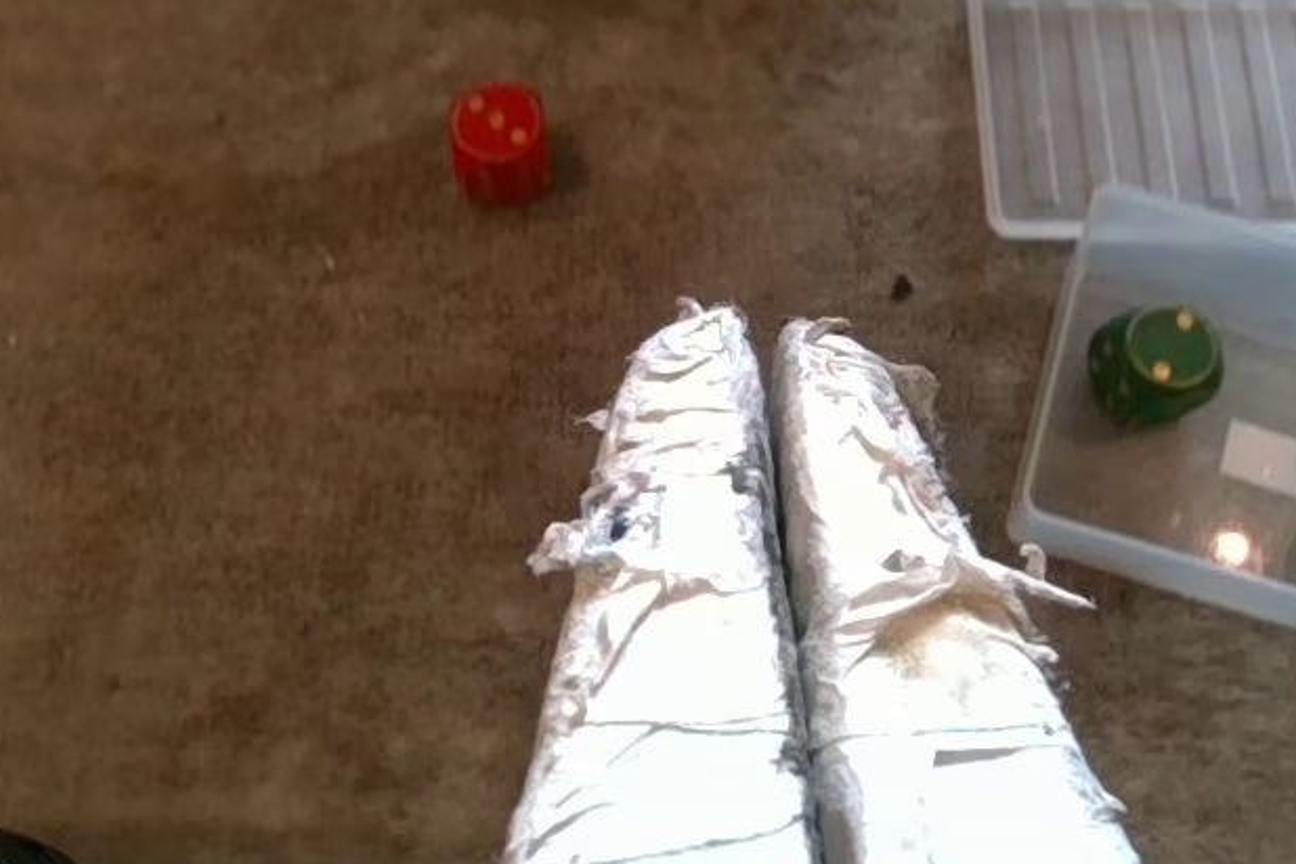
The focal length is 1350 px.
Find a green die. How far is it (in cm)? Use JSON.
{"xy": [1156, 363], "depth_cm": 64.7}
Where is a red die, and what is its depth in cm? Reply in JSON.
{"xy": [495, 112], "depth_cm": 70.4}
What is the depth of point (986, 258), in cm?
72.6
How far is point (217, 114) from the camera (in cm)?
76.2
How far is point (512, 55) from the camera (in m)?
0.771
